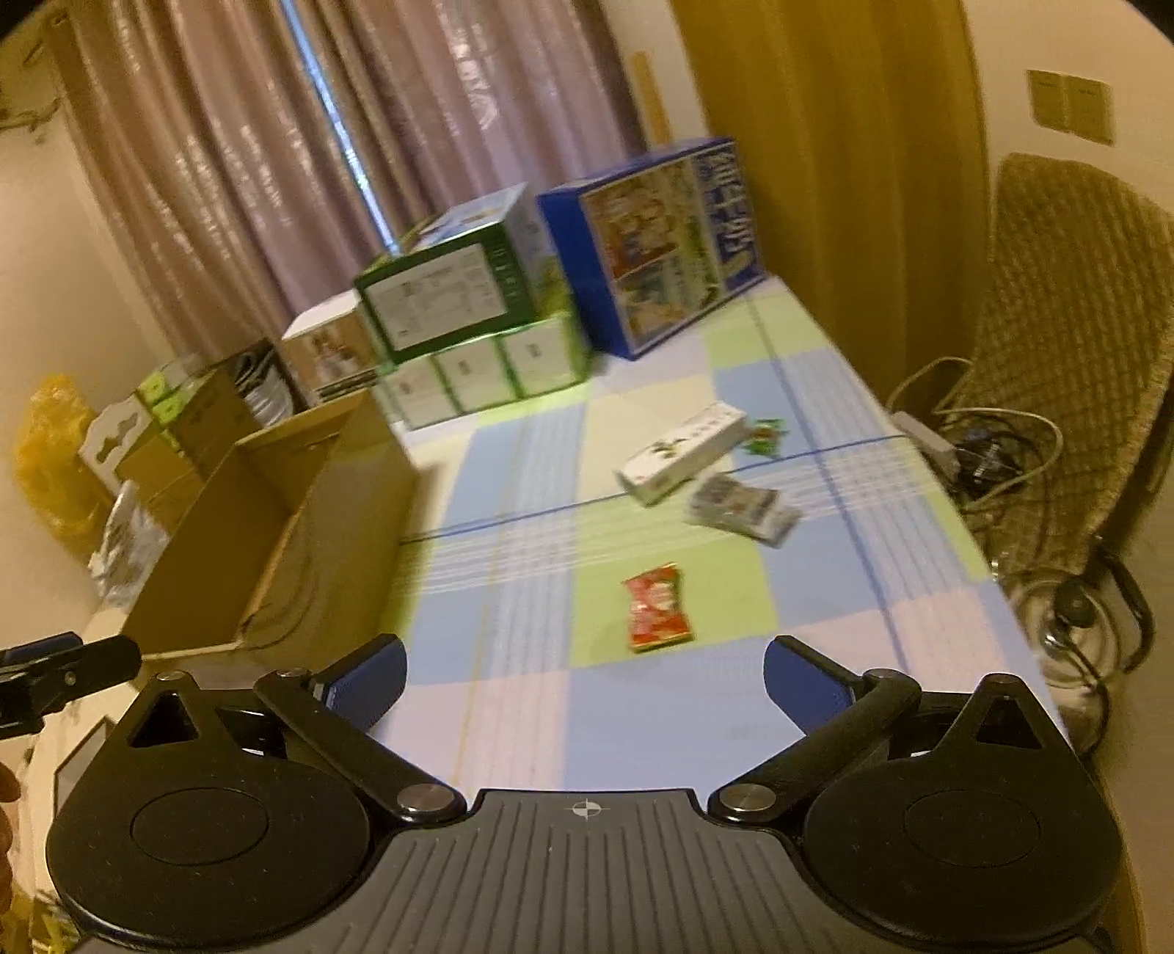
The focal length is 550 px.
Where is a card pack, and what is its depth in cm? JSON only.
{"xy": [742, 508], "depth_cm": 41.6}
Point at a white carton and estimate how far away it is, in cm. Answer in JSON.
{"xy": [683, 453], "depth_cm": 47.8}
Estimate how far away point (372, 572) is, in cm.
48.3
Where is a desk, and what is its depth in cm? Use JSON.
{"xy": [507, 705], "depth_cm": 37.4}
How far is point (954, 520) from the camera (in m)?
0.36
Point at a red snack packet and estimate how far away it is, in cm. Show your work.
Position in the image: (659, 607)
Endpoints: (629, 612), (681, 602)
Size in pixels = sqrt((681 - 629)^2 + (612 - 602)^2) = 53 px
Physical size ≈ 3.8 cm
Depth = focal length * physical size / size in pixels = 550 * 3.8 / 53 = 39.4 cm
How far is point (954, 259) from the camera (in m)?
0.75
